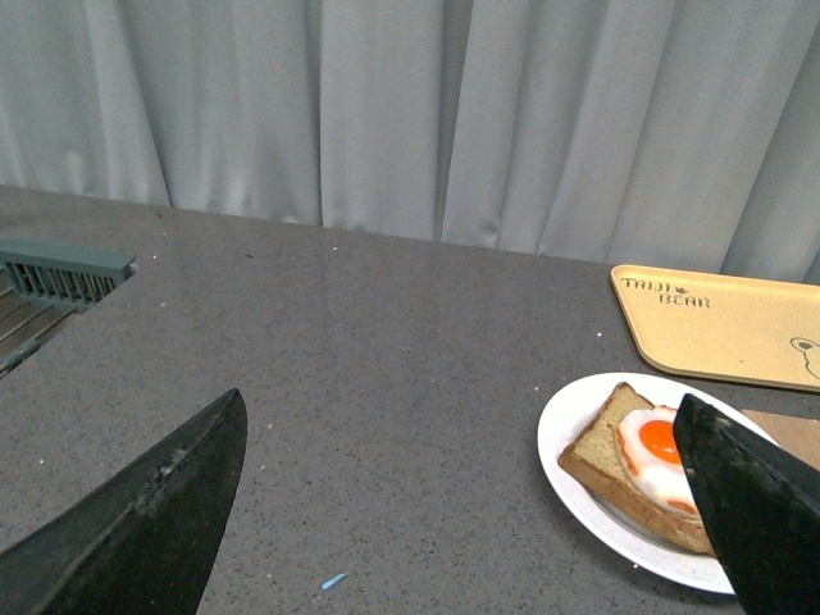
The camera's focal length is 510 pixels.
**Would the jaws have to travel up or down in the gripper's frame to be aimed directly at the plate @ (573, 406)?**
down

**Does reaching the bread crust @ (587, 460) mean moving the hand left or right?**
right

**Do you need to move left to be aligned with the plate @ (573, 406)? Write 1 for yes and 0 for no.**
0

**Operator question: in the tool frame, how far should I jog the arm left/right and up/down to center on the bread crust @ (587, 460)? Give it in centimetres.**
right: 12.3 centimetres and down: 21.7 centimetres

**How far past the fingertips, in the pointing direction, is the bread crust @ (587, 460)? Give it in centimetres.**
approx. 19.6 centimetres

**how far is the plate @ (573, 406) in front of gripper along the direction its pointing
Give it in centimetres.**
approx. 26.7 centimetres

